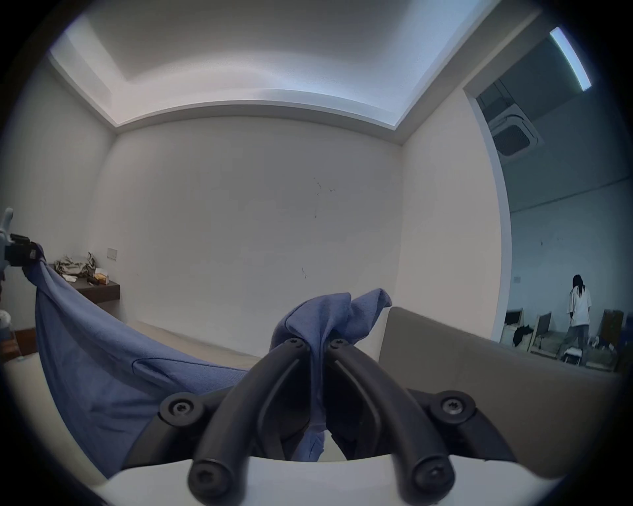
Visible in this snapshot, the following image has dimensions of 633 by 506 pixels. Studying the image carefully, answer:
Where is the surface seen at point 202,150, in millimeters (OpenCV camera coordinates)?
(-923, -837, 1198)

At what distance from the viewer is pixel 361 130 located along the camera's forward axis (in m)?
1.329

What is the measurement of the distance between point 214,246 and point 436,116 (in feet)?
5.909

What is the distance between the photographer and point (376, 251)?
1291 millimetres

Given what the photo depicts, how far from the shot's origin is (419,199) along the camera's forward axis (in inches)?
44.26

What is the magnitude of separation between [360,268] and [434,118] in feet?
4.006

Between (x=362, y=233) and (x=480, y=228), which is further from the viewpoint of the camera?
(x=362, y=233)

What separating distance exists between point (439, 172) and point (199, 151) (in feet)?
5.776

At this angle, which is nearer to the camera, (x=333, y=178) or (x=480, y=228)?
(x=480, y=228)

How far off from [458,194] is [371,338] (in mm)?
1097

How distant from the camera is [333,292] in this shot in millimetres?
1236

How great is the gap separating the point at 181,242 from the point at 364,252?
1.321m

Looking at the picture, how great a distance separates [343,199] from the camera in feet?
4.227

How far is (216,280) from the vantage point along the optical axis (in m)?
1.157

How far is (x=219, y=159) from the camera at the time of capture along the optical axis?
1211mm

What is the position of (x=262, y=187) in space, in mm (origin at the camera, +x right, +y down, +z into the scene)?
(-373, -461, 1235)

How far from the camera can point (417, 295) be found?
1.027 meters

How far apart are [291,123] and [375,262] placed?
4.236 feet

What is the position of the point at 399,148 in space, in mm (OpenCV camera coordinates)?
(729, -927, 1380)

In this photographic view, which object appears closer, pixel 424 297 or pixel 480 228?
pixel 480 228

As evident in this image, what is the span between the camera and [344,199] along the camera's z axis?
4.233ft

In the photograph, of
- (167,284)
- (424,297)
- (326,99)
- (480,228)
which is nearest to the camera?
(480,228)

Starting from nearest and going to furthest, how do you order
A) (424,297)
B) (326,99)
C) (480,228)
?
1. (480,228)
2. (424,297)
3. (326,99)
